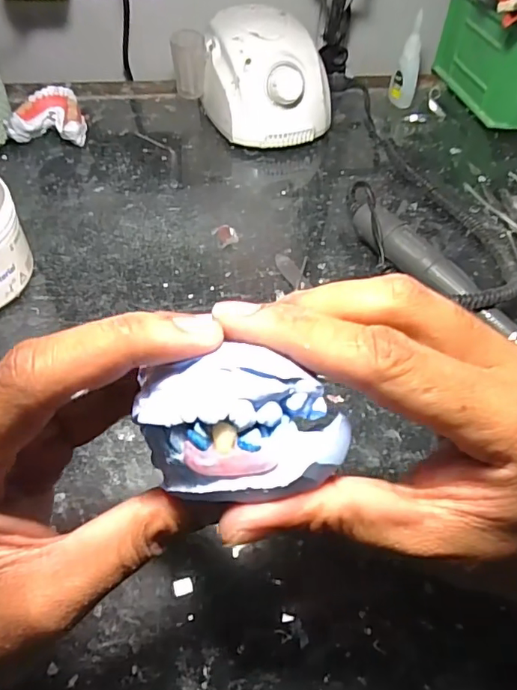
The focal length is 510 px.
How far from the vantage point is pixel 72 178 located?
17.29 inches

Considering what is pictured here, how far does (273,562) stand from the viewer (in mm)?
246

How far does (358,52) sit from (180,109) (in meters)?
0.224

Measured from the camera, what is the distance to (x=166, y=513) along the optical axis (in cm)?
15.1

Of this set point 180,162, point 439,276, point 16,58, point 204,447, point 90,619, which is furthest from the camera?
point 16,58

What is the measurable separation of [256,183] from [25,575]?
0.371 m

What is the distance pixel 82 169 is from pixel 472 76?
41.3 centimetres

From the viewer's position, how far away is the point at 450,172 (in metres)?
0.468

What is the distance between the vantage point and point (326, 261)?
0.387 meters

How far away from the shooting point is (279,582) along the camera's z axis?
242 mm

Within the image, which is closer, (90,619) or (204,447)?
(204,447)

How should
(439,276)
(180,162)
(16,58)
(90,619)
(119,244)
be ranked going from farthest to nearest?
(16,58), (180,162), (119,244), (439,276), (90,619)

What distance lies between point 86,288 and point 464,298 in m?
0.257

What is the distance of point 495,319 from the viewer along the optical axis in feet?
1.089

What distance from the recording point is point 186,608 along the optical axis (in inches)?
9.19

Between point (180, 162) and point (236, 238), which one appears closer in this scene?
point (236, 238)

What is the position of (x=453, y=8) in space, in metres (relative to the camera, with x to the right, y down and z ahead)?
(0.211, -0.363, 0.549)

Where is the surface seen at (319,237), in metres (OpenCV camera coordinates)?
(0.049, -0.085, 0.404)

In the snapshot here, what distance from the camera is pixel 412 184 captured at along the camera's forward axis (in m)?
0.448

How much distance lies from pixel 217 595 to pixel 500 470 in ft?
0.506

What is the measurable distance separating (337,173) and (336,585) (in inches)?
13.76

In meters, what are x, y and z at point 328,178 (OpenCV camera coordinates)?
(0.063, -0.149, 0.455)
